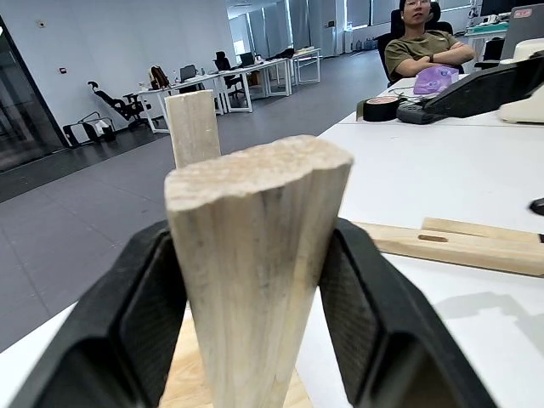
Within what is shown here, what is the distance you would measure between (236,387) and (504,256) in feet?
0.953

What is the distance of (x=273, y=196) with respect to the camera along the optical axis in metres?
0.058

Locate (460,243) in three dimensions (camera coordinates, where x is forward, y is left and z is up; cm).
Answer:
(27.2, -20.2, -3.1)

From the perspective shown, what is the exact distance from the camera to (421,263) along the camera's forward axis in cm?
28.7

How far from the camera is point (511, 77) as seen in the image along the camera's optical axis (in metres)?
0.163

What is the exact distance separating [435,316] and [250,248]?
0.144 feet

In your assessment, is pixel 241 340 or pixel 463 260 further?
pixel 463 260

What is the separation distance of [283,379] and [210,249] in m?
0.072

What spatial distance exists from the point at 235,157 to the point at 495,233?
32.1 centimetres

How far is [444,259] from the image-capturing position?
0.278 meters

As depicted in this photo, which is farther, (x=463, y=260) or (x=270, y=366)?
(x=463, y=260)

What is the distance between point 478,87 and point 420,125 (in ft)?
2.171

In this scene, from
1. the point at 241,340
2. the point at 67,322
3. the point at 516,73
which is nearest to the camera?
the point at 67,322

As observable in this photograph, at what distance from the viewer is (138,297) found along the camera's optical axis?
0.056m

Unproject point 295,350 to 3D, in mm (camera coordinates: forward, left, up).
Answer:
(95, -10, -51)

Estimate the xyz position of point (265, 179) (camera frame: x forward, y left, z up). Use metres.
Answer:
(0.059, 0.001, 0.008)

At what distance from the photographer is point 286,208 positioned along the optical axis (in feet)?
0.199

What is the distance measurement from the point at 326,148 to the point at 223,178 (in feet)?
0.099

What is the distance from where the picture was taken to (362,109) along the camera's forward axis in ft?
2.674

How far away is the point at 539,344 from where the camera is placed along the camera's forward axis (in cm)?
20.6

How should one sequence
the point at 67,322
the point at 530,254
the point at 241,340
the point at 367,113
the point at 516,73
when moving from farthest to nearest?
the point at 367,113 > the point at 530,254 > the point at 516,73 > the point at 241,340 > the point at 67,322

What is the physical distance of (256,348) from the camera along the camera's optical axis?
8.4 cm

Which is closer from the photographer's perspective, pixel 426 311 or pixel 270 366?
pixel 426 311
